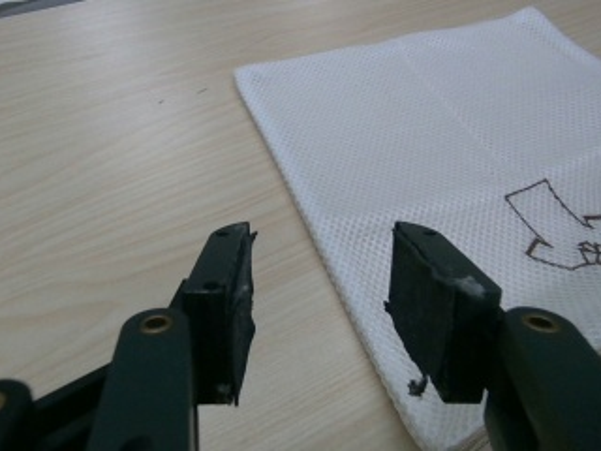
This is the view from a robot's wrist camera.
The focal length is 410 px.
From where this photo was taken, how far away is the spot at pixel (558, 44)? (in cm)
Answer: 37.5 cm.
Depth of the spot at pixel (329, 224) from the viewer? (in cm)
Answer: 23.7 cm.
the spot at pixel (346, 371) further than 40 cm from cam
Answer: No.
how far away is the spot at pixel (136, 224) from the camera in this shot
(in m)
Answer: 0.233 m.
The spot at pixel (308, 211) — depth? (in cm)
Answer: 24.2 cm.
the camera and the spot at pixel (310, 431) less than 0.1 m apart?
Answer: No.
